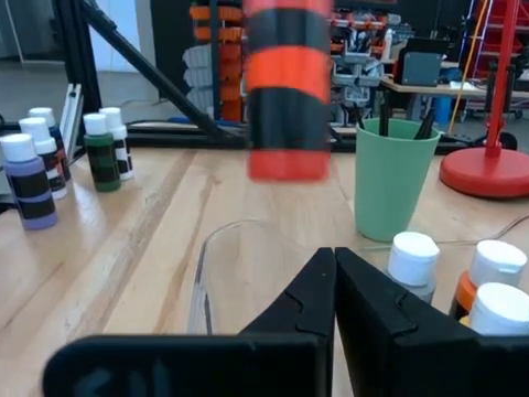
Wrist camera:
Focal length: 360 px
**Question:** I need to know which is larger in reality, the green cup or the purple bottle at (24, 167).
**Answer:** the green cup

**Question:** Quick one: is the green cup under 0.1 metres wide? Return a boolean.
**Answer:** true

**Question:** From where the camera stands, is the white cap at (413, 248) or the purple bottle at (24, 167) closer?
**Answer:** the white cap

